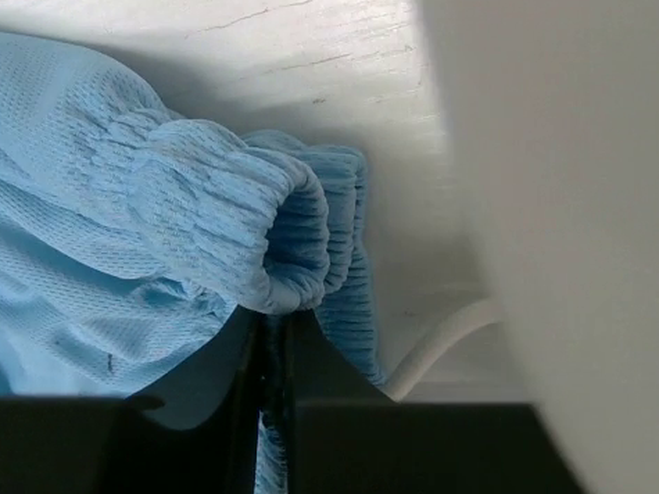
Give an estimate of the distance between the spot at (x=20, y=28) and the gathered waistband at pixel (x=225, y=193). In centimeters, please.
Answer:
9.4
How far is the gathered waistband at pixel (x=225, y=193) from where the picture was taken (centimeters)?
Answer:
12.0
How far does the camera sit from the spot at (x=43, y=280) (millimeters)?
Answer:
168
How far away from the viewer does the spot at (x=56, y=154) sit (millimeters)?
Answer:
138
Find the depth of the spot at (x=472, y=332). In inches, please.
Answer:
5.9
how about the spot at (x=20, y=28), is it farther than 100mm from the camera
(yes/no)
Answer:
Yes
